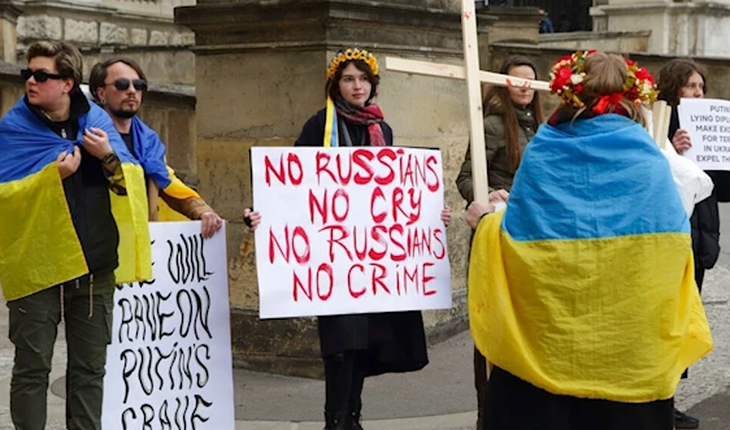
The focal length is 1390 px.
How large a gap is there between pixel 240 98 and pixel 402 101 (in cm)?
93

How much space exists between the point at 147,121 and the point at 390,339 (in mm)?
7447

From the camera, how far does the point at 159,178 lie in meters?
5.86

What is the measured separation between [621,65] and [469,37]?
118 centimetres

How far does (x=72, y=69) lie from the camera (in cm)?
537

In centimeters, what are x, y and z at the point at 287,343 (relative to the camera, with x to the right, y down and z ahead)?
(-43, 71, 770)

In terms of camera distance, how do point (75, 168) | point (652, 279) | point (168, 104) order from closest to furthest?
point (652, 279), point (75, 168), point (168, 104)

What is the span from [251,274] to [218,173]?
618 millimetres

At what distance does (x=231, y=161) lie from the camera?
7928 mm

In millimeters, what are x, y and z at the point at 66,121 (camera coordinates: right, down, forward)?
(-1165, -365, 5429)

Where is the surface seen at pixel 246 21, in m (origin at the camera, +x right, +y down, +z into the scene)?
(-0.67, -1.09, 7.82)

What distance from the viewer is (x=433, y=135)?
834 centimetres

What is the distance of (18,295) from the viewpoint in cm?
536

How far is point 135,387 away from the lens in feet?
18.7

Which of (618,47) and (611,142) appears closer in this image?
(611,142)

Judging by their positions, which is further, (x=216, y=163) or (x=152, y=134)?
(x=216, y=163)

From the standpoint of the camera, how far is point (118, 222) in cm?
549

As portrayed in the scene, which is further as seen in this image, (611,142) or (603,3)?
(603,3)

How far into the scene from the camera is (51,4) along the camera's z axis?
2283cm

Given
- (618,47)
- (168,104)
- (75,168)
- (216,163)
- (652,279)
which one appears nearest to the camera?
(652,279)

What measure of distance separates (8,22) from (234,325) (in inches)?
532

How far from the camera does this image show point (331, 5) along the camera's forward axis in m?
7.50

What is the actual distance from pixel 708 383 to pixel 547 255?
11.3 feet
